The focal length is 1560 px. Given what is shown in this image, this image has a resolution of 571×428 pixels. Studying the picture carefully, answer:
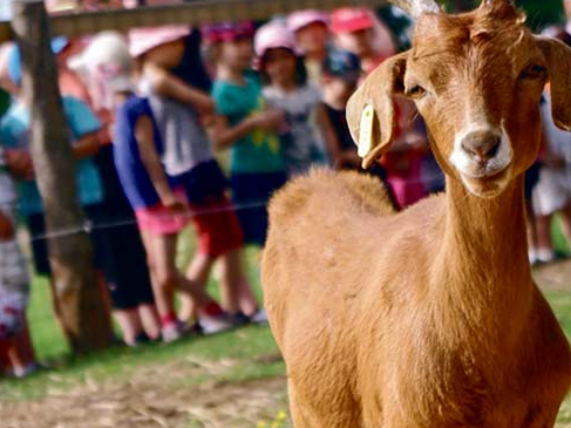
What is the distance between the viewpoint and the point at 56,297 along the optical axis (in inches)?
403

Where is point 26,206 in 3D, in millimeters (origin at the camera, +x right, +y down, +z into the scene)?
(-1748, -49, 10462)

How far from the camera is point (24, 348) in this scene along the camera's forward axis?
32.6 ft

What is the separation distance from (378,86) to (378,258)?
736 mm

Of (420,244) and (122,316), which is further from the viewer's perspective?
(122,316)

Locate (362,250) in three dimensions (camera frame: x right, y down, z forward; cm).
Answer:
(25, 12, 505)

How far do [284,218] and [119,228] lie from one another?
488cm

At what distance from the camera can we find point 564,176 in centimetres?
1262

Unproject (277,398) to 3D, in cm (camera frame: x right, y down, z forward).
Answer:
(-4, 93, 786)

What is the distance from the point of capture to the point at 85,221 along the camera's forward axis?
33.6 feet

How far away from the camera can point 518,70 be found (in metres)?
4.06

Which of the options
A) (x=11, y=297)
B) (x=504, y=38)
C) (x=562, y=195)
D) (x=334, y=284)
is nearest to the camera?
(x=504, y=38)

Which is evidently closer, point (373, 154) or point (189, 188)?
point (373, 154)

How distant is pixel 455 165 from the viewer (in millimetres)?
3902

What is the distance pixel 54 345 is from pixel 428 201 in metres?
7.28

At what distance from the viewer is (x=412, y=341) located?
4328 millimetres

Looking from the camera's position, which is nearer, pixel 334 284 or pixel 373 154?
pixel 373 154

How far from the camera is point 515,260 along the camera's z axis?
13.6ft

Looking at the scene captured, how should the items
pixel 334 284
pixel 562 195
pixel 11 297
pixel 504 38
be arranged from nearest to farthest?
1. pixel 504 38
2. pixel 334 284
3. pixel 11 297
4. pixel 562 195

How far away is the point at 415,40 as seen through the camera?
167 inches

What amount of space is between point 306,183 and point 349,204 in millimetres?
347

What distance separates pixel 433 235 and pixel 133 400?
397cm

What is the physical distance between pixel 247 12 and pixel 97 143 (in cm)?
157
